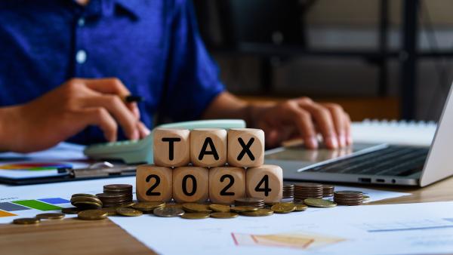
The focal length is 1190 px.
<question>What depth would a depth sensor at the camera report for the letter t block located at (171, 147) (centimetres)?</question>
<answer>Approximately 98 cm.</answer>
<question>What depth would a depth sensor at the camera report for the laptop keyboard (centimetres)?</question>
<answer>Approximately 119 cm.</answer>
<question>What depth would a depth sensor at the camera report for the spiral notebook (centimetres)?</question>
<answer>Approximately 154 cm.</answer>
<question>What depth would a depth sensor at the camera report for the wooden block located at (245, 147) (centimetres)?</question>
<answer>Approximately 98 cm.</answer>
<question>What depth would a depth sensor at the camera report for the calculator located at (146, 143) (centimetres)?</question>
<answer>Approximately 124 cm.</answer>
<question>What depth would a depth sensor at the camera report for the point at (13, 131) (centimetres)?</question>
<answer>Approximately 134 cm.</answer>
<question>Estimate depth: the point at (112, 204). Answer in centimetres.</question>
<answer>Looks like 97 cm.</answer>
